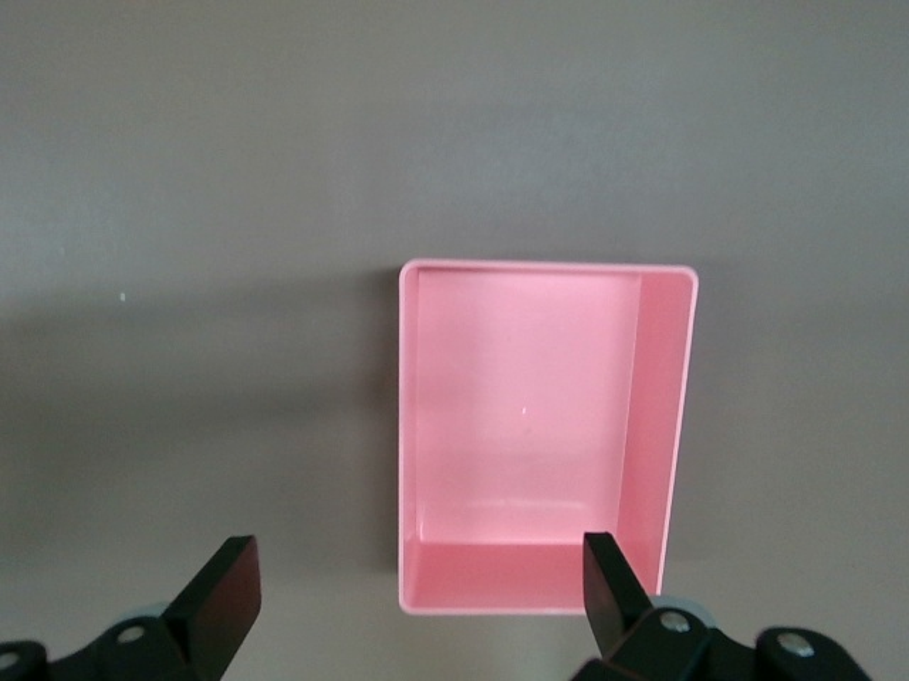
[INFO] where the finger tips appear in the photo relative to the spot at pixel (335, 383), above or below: below
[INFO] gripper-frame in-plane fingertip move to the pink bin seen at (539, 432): 99 millimeters right, 80 millimeters down
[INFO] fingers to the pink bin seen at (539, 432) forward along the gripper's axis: 400 millimeters
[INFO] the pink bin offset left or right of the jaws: 99 millimeters right
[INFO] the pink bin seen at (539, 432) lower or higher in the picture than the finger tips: higher
